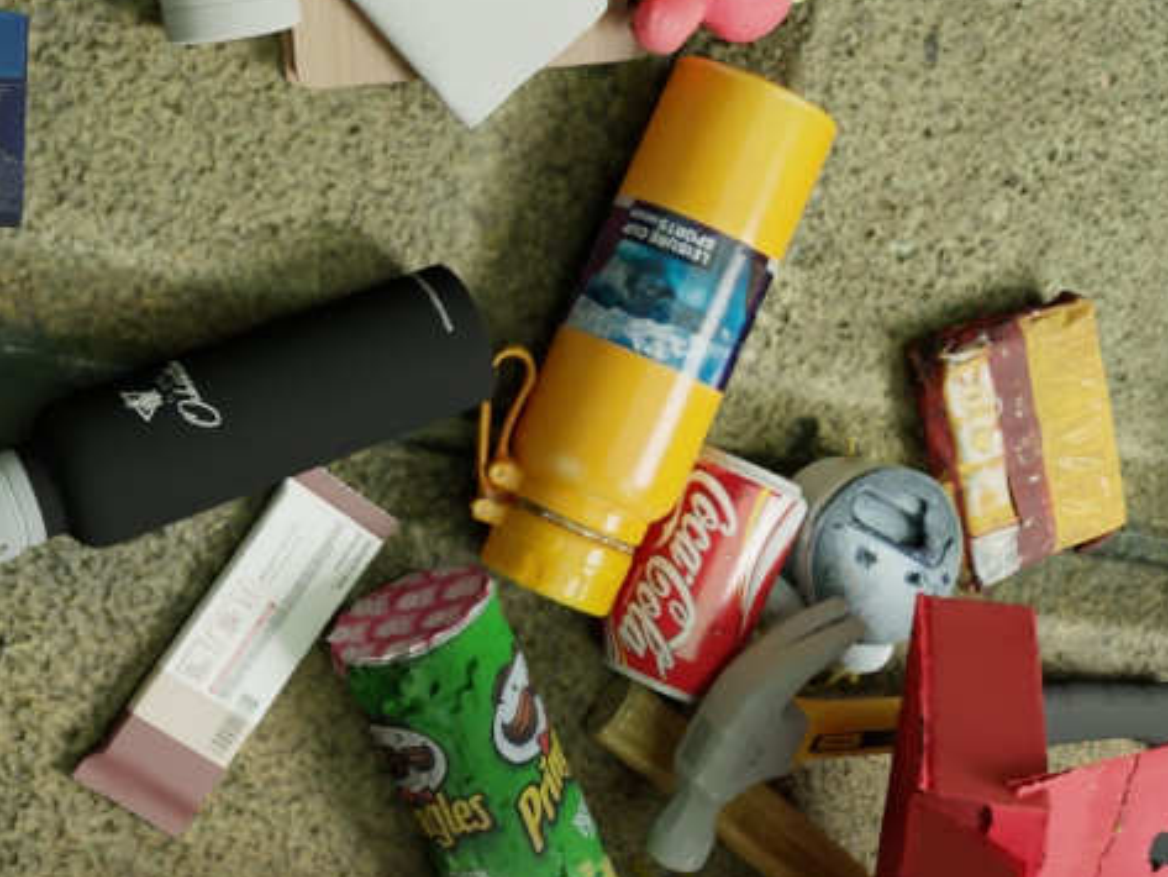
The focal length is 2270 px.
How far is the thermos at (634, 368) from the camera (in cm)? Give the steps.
Edges: (785, 87), (514, 582)
True span parallel to the image plane ≈ 24.1 cm
Span in pixels = √((785 - 514)² + (582 - 87)²) = 564 px
Depth = focal length · true span / span in pixels = 2270 · 24.1 / 564 = 97.0 cm
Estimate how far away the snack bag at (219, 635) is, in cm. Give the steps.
Edges: (352, 489), (125, 809)
True span parallel to the image plane ≈ 16.2 cm
Span in pixels = √((352 - 125)² + (809 - 489)²) = 392 px
Depth = focal length · true span / span in pixels = 2270 · 16.2 / 392 = 93.8 cm
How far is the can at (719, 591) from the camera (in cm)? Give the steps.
Edges: (757, 466), (646, 687)
True span parallel to the image plane ≈ 10.9 cm
Span in pixels = √((757 - 646)² + (687 - 466)²) = 247 px
Depth = focal length · true span / span in pixels = 2270 · 10.9 / 247 = 100.2 cm
